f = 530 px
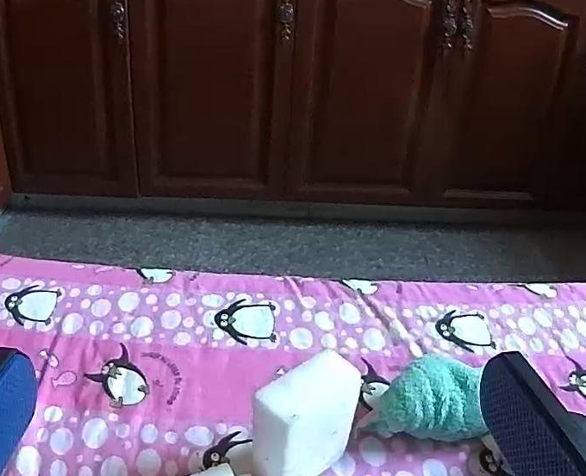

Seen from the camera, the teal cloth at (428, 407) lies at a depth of 33.3 cm.
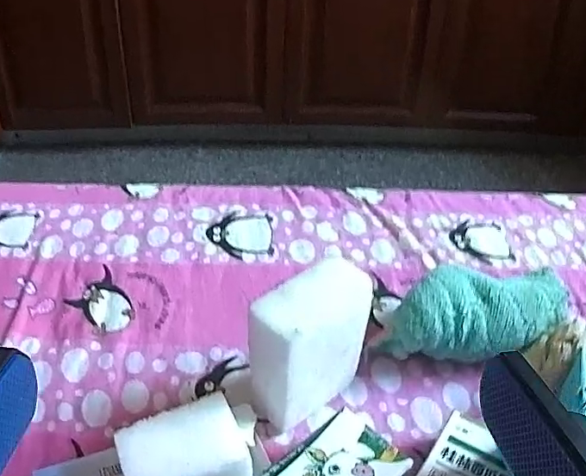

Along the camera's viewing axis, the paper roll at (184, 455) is 22.3 cm out.
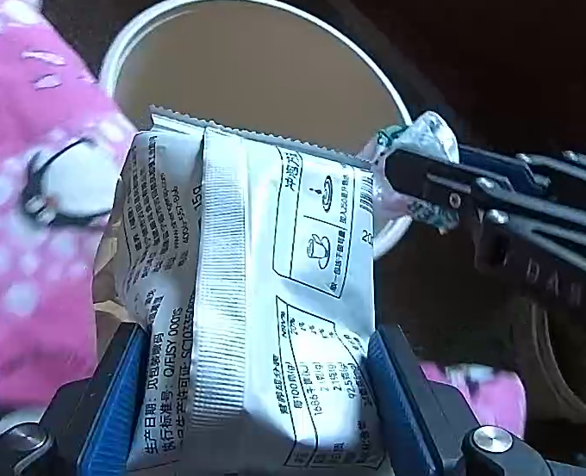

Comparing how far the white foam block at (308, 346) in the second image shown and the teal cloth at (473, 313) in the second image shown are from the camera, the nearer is the white foam block.
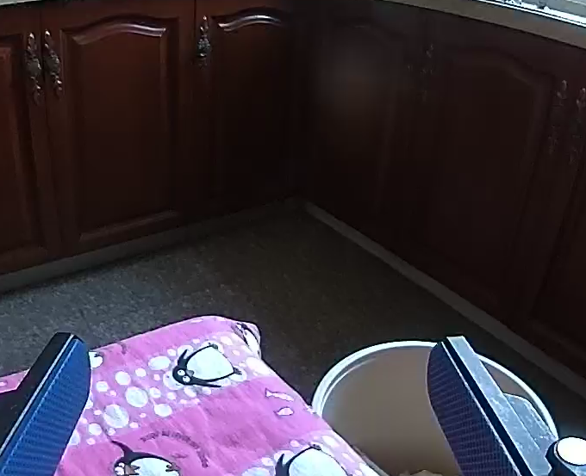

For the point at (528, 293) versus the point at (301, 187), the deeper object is the point at (301, 187).
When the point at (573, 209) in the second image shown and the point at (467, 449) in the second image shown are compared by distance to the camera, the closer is the point at (467, 449) in the second image shown.
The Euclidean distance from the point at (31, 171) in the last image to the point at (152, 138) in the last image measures 33.4 cm.
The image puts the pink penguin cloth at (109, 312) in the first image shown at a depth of 43.6 cm.
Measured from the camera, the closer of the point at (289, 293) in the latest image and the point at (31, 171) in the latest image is the point at (31, 171) in the latest image.
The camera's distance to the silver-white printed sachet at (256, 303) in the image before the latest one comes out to 11.1 cm.
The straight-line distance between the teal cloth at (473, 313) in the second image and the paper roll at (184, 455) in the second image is 18.5 cm.
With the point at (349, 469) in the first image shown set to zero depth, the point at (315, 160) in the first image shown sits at 106.5 cm.
